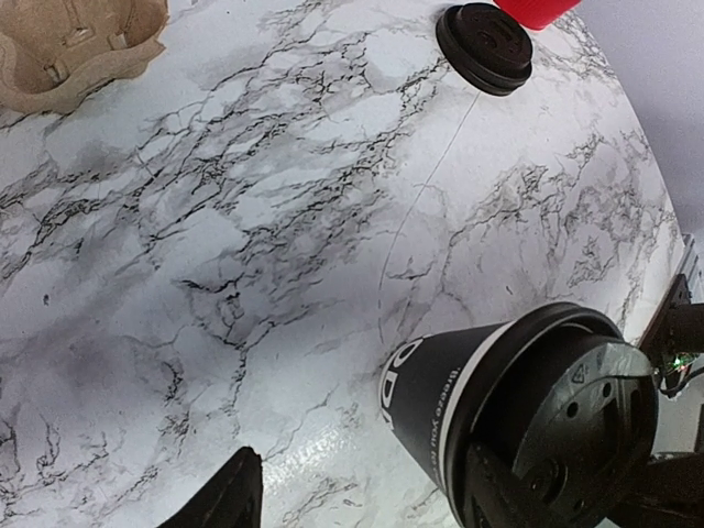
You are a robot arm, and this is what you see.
By how much should the gripper move forward to bring its tips level with the takeout coffee @ (484, 380)?
Roughly 0.01 metres.
Which way should you move, and how far in each direction, so you point directly at the takeout coffee @ (484, 380)?
Right 0.03 metres, up 0.02 metres.
